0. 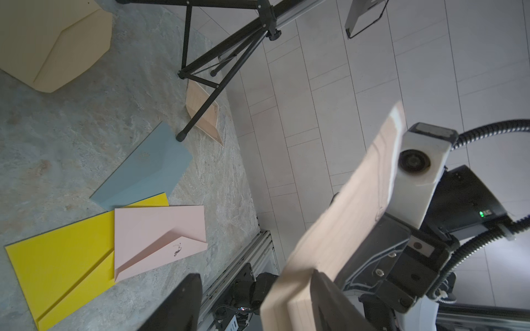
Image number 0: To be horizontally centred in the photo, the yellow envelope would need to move right.
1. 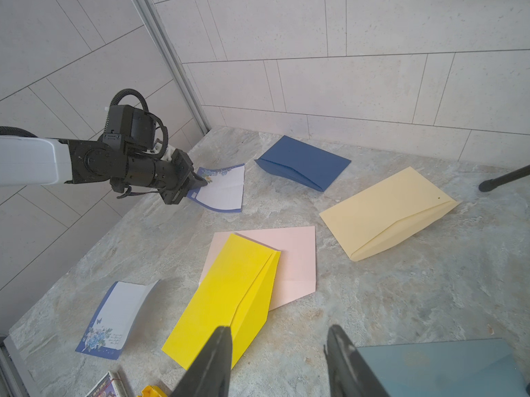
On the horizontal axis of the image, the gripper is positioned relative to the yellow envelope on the left.
